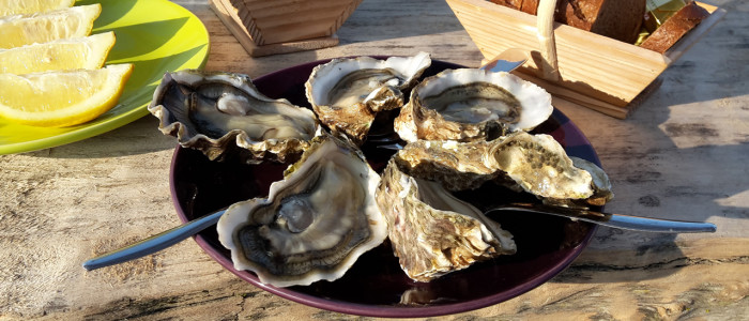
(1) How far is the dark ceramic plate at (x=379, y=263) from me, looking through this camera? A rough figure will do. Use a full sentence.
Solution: Looking through the camera, the dark ceramic plate at (x=379, y=263) is about 19 in away.
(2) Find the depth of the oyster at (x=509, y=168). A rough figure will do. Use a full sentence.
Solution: The distance from the camera to the oyster at (x=509, y=168) comes out to 19 in.
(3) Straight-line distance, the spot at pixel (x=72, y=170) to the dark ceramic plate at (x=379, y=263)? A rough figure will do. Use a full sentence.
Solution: The real-world distance between the spot at pixel (x=72, y=170) and the dark ceramic plate at (x=379, y=263) is approximately 10 in.
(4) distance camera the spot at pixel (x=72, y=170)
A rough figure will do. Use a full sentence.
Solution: The z-distance from the camera to the spot at pixel (x=72, y=170) is 23 in.
